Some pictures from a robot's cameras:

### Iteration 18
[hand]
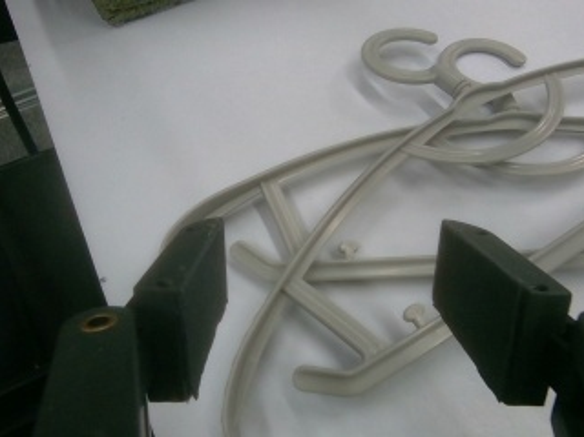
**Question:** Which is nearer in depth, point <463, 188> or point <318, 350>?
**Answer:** Point <318, 350> is closer.

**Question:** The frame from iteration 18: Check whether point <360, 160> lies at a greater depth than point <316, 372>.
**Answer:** Yes


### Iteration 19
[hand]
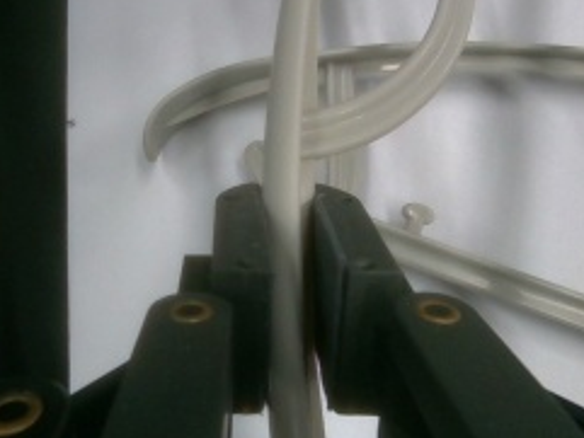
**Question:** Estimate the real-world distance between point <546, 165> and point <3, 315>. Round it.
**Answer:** Looks like 9 inches.

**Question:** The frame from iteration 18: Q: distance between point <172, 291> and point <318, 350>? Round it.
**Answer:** 5 inches

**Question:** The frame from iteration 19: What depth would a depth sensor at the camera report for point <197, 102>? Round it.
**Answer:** Looks like 7 inches.


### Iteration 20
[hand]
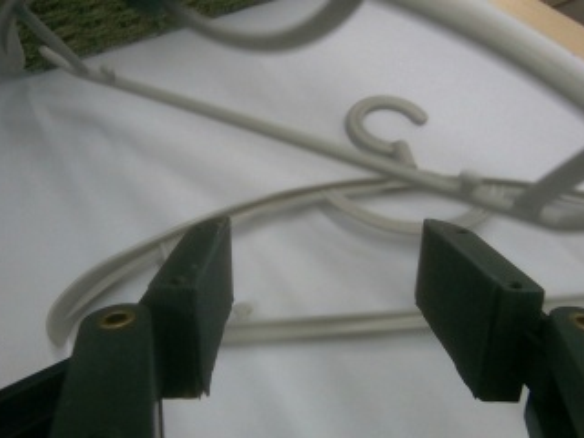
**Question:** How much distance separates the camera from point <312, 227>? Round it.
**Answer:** 10 inches from the camera.

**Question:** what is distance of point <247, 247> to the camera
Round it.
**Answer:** The camera is 9 inches from point <247, 247>.

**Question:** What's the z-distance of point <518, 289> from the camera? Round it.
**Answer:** Approximately 3 inches.

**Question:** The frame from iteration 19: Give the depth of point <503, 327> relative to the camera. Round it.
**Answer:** It's roughly 7 inches from the lens.

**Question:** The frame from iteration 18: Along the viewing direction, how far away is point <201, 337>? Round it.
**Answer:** Around 3 inches.

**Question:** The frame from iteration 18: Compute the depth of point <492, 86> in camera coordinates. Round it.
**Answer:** Approximately 10 inches.

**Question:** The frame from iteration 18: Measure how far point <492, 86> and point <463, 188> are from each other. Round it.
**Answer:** That's roughly 3 inches.

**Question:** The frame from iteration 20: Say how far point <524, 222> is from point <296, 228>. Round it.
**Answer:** Best guess: 6 inches.

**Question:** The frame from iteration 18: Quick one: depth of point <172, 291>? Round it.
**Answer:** Close to 3 inches.

